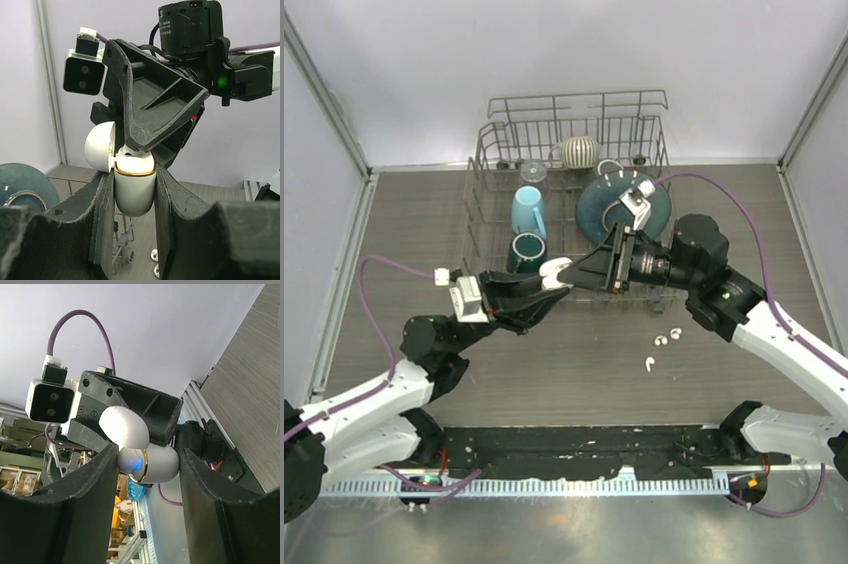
Input: Estimate the left/right move needed to align the gripper with the case near (161, 463).
Output: Right 0.8 cm
